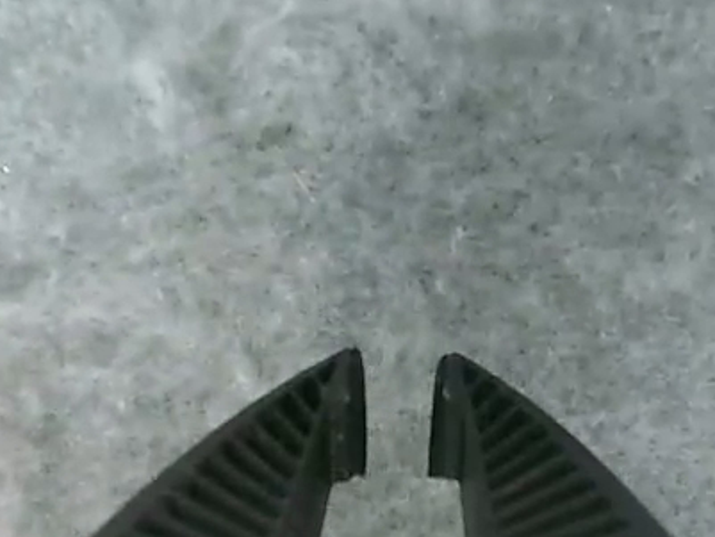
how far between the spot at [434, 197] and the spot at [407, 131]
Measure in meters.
0.012m.
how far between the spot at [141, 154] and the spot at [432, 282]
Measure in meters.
0.055m.
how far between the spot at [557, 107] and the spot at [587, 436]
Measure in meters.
0.060m.
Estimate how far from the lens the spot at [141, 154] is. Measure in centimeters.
14.2cm.
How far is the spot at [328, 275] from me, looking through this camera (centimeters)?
14.2cm.
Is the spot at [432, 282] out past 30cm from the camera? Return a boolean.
False
